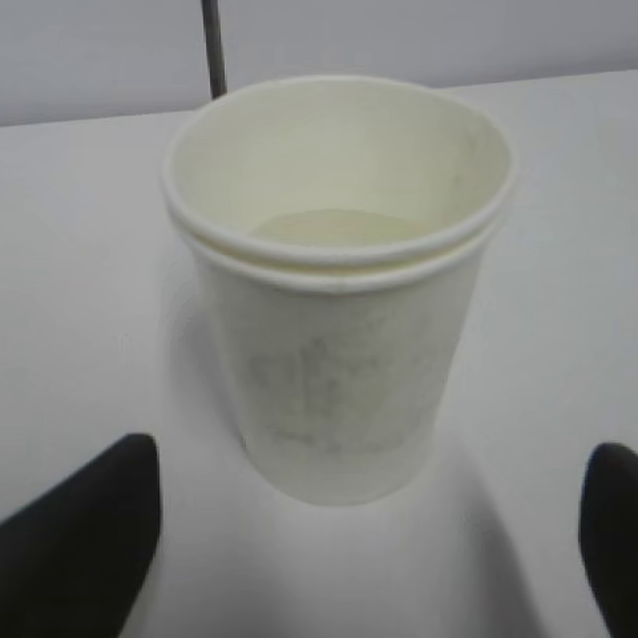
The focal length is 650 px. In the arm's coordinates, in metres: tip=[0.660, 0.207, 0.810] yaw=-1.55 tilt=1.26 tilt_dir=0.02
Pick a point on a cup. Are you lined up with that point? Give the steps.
Cup: pixel (338, 306)
Going straight down, the gripper lands at: (370, 580)
Gap right in the image ~ -0.007 m
Gap up in the image ~ 0.008 m
Image right, in the arm's axes = (cos(yaw), sin(yaw)) = (cos(-1.55), sin(-1.55)) = (0.021, -1.000)
Image up, in the arm's axes = (-sin(yaw), cos(yaw)) = (1.000, 0.021)
Move = gap right * image right + gap up * image up = -0.007 * (0.021, -1.000) + 0.008 * (1.000, 0.021) = (0.008, 0.007) m
Target = tip + move = (0.660, 0.207) + (0.008, 0.007) = (0.668, 0.214) m
Length of the move = sqrt(0.008**2 + 0.007**2) = 0.011 m
Lined up (within 0.02 m)? 0.011 < 0.02, so yes
